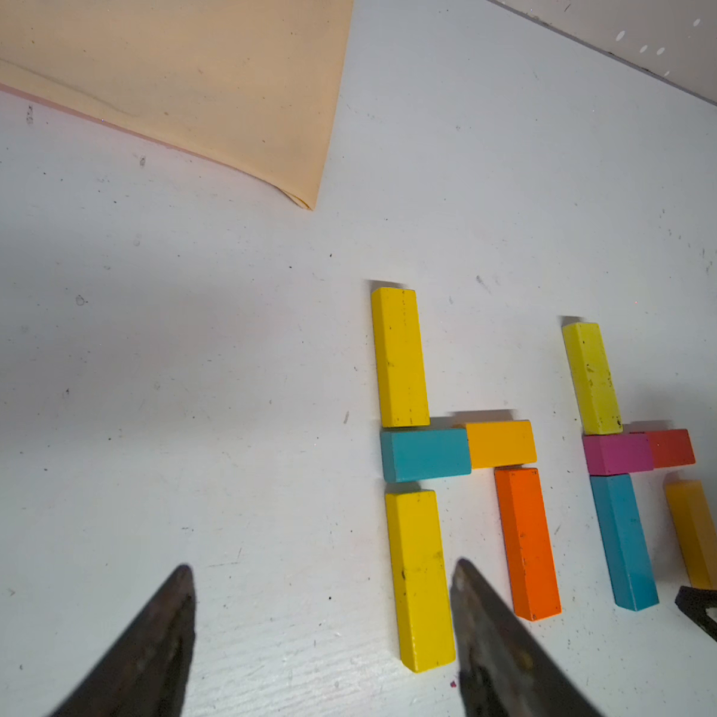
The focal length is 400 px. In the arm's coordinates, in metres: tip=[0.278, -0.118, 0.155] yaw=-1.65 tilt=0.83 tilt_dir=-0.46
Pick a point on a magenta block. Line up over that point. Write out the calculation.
Magenta block: at (618, 454)
Spot straight below the gripper: (221, 522)
Offset right in the picture ~ 0.311 m
Offset up in the picture ~ 0.039 m
Picture right, in the arm's axes = (cos(yaw), sin(yaw)) = (cos(-1.65), sin(-1.65)) = (-0.079, -0.997)
Picture up, in the arm's axes = (-sin(yaw), cos(yaw)) = (0.997, -0.079)
Move = offset right * picture right + offset up * picture up = 0.311 * (-0.079, -0.997) + 0.039 * (0.997, -0.079) = (0.014, -0.313) m
Goal = tip + move = (0.278, -0.118) + (0.014, -0.313) = (0.292, -0.431) m
Length of the move = sqrt(0.014**2 + (-0.313)**2) = 0.313 m
Lined up before moving (within 0.02 m)? 0.313 >= 0.02, so no
